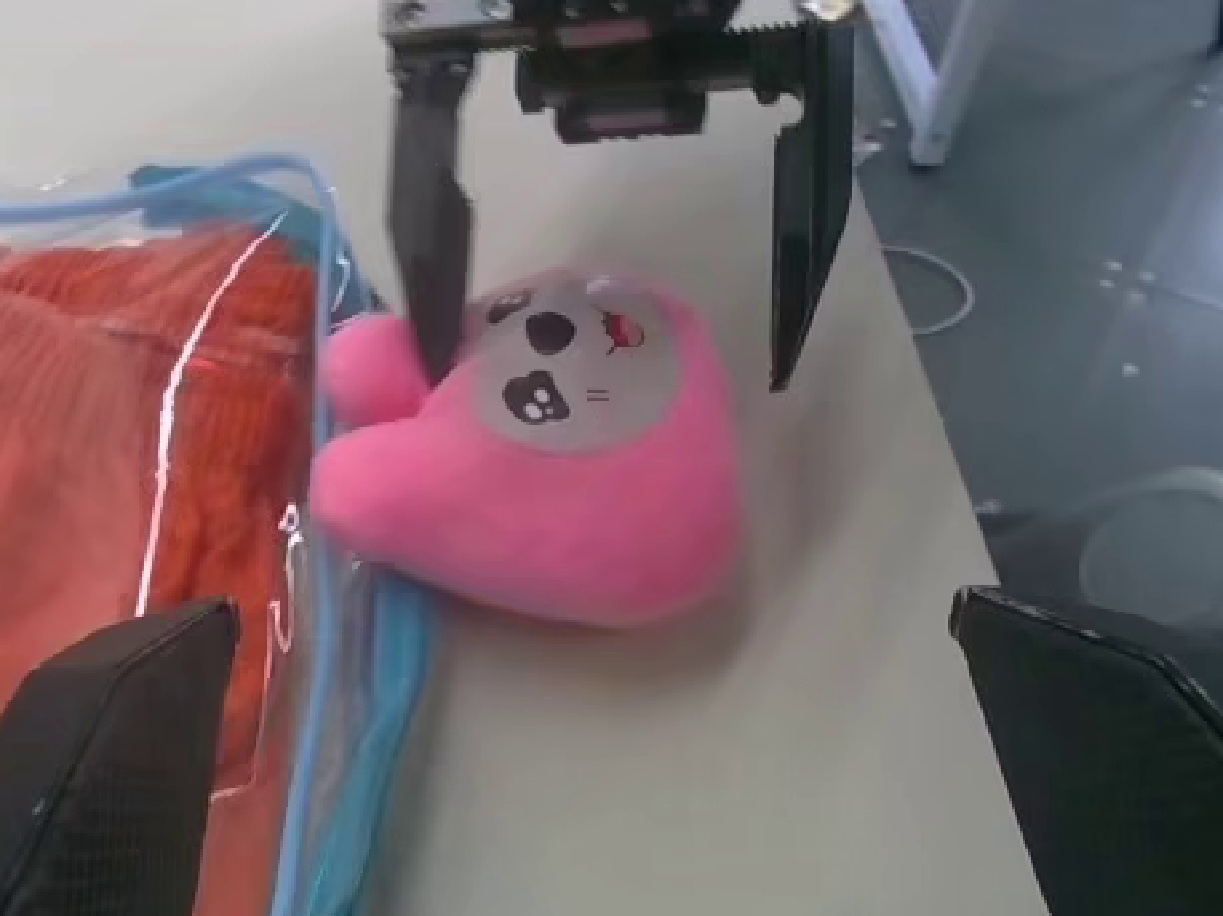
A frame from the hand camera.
Judging by the image, how wide do you think the toy is (cm)? Roughly is fine. Leave out the unit.

8

What's the depth to the toy (cm)? Roughly is fine. Leave out the unit.

22

